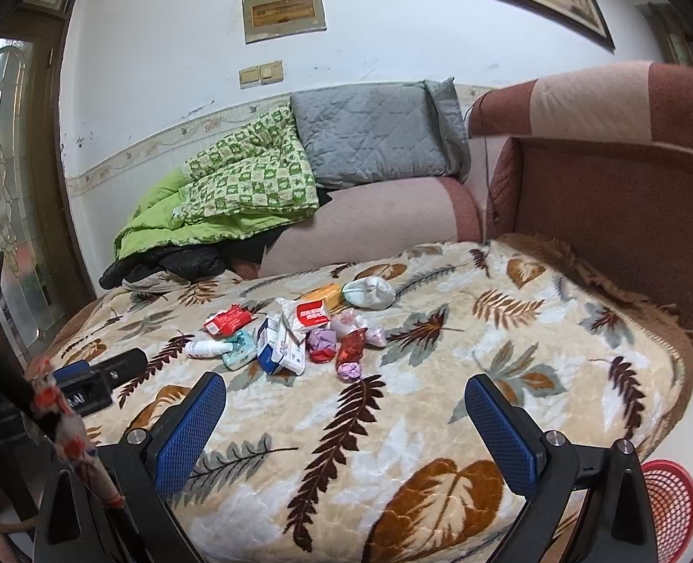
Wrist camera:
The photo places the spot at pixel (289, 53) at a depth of 836 mm.
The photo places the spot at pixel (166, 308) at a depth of 598 mm.
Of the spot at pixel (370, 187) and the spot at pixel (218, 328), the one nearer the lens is the spot at pixel (218, 328).
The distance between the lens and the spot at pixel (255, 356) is 419 mm.
